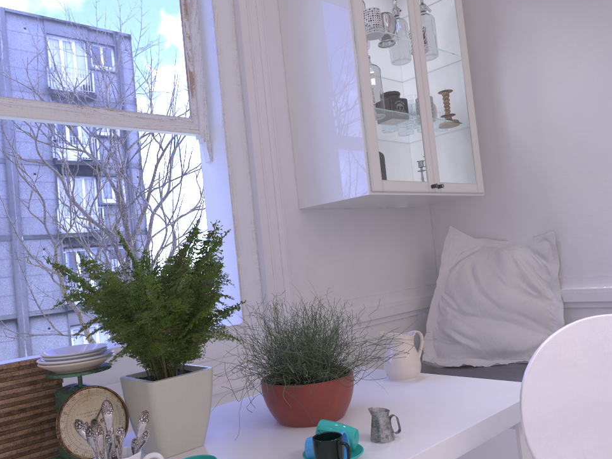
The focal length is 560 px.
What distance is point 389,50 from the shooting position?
223 cm

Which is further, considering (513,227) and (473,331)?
(513,227)

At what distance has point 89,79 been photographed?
1.94 m

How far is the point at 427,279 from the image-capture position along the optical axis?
2910 mm

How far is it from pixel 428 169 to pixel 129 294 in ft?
5.01

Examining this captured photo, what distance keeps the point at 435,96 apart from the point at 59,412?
1896 mm

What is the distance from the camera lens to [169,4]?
2199mm

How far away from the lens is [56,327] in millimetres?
4828

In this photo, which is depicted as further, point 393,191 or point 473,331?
point 473,331

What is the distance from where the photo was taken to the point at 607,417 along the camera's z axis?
1139 millimetres

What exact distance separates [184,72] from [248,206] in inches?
22.9

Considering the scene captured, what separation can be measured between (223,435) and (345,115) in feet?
4.16

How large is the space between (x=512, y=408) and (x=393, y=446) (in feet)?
1.26

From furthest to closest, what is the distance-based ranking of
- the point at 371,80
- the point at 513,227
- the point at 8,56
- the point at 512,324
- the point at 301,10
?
1. the point at 513,227
2. the point at 512,324
3. the point at 301,10
4. the point at 371,80
5. the point at 8,56

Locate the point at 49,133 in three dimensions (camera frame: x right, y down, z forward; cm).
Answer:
(-226, -85, 497)

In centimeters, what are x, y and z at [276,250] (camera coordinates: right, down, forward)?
(-12, 8, 223)

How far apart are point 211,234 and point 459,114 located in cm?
166

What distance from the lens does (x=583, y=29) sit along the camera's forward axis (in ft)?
7.89

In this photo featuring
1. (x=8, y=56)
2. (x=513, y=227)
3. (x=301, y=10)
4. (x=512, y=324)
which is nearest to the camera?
(x=8, y=56)

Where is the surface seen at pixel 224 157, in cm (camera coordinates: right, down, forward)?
(-32, -28, 218)

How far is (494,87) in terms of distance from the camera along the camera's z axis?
2706mm

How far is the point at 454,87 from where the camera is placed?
8.34 ft

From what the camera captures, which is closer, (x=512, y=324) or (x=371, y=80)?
(x=371, y=80)
